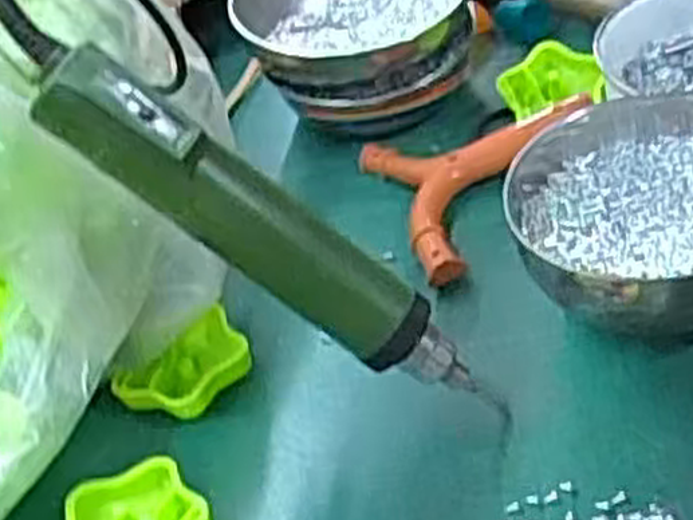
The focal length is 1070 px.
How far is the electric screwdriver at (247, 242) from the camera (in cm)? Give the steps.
Edge pixels: (44, 70), (503, 407)
Actual size across the line of sight ≈ 25.1 cm
Size in pixels = √((503 − 44)² + (407 − 70)²) = 569 px
Distance = focal length × actual size ÷ size in pixels = 1070 × 25.1 ÷ 569 = 47.2 cm
